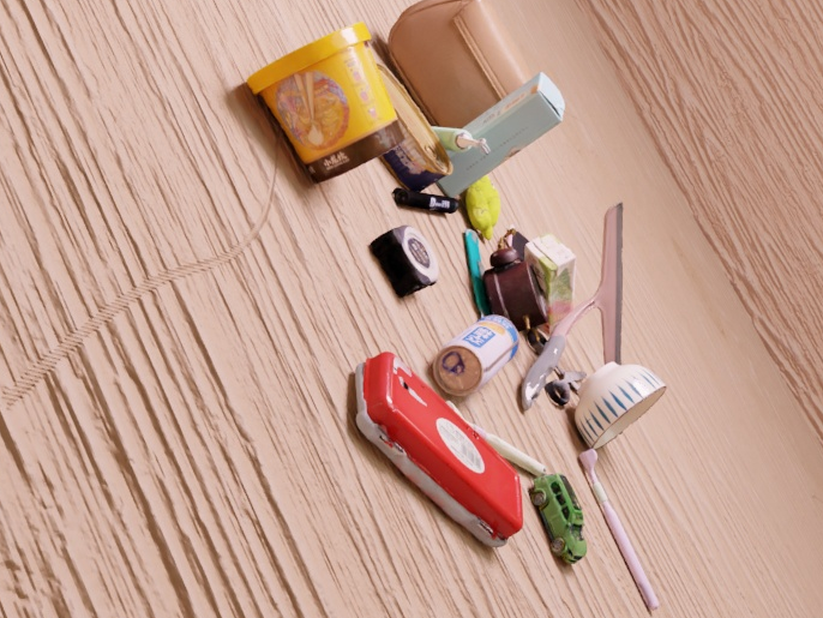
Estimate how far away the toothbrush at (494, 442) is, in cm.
105.6
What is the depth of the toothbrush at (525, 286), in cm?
142.0
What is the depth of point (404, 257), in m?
1.059
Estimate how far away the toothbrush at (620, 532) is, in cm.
123.8
